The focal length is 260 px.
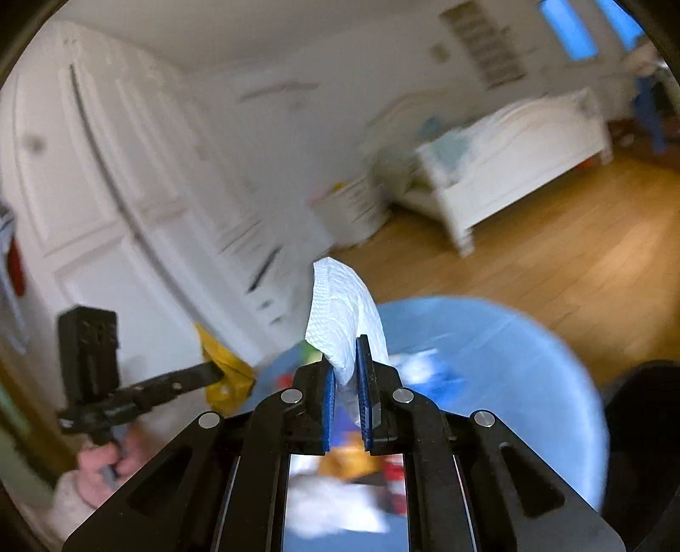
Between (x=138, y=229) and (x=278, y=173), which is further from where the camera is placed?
(x=278, y=173)

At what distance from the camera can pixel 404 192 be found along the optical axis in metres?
2.178

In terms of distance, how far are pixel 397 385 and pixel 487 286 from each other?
127.9 cm

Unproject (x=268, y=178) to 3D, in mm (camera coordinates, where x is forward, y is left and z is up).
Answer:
(2444, 729, 1071)

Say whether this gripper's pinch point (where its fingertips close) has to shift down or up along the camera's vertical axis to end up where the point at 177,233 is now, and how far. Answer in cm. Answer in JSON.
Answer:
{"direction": "up", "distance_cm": 23.5}

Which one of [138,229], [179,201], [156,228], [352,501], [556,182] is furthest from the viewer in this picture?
[556,182]

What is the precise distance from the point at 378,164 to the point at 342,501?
10.340 ft

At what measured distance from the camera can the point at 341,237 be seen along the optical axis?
9.009 feet

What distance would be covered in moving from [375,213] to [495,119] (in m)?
1.692

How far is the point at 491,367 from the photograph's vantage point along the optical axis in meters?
0.253

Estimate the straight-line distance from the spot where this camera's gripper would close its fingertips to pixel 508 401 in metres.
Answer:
0.202

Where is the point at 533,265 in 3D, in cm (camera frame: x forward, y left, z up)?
(106.0, -96.2, 9.4)

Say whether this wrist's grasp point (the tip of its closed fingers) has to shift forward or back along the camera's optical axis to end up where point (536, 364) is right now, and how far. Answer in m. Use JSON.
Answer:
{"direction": "forward", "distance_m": 0.084}

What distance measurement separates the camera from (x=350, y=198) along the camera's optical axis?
2532 mm

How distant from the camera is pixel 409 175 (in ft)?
6.096

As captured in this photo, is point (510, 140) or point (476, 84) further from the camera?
point (476, 84)

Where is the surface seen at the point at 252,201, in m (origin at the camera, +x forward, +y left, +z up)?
(1.864, 0.677, 0.630)

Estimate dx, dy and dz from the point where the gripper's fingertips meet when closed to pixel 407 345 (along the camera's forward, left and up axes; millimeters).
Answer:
(237, -95, -52)

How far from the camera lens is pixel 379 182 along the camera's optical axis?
9.592 ft

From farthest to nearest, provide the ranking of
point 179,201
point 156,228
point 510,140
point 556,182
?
point 556,182
point 510,140
point 179,201
point 156,228

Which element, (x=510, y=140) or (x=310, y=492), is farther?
(x=510, y=140)

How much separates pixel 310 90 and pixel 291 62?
1.726 feet

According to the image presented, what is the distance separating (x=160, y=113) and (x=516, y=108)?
2.168m

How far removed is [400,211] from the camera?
287.1 centimetres

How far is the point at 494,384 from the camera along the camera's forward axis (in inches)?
9.21

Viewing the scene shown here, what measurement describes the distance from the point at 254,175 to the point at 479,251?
2005mm

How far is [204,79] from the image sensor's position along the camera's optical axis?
6.121ft
